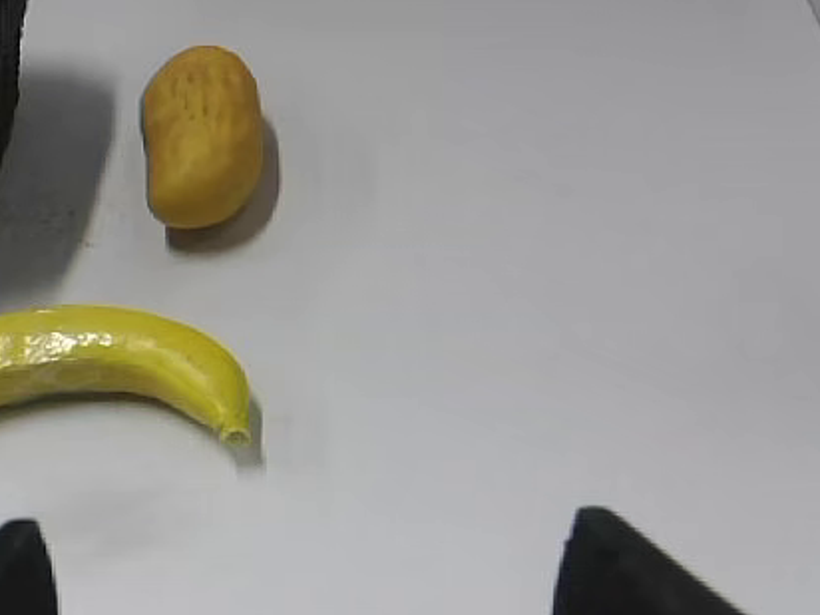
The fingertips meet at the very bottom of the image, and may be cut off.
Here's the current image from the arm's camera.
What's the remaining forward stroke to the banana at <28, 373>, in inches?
Close to 11.2 in.
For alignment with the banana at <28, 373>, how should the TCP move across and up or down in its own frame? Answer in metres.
Shift 0.114 m left and 0.091 m down.
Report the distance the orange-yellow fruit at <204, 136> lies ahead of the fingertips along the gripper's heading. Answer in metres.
0.388 m from the fingertips.
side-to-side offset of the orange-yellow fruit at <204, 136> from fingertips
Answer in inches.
Just about 1.8 in left.
